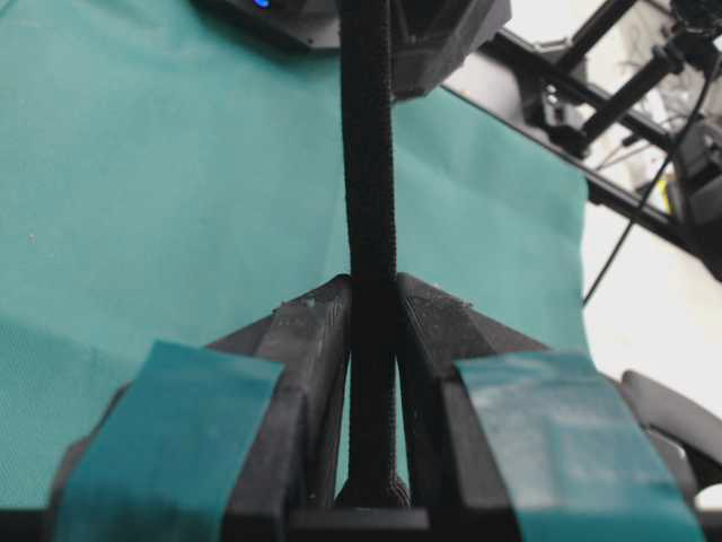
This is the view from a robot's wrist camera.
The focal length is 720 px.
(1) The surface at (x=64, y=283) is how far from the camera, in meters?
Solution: 0.356 meters
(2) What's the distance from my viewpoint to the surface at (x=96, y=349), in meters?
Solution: 0.344 meters
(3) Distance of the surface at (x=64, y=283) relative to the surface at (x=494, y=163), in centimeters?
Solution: 41.2 centimeters
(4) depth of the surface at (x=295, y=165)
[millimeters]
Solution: 501 millimeters
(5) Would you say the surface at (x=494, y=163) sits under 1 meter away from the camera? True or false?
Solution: true
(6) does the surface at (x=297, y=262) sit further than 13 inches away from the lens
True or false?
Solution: true
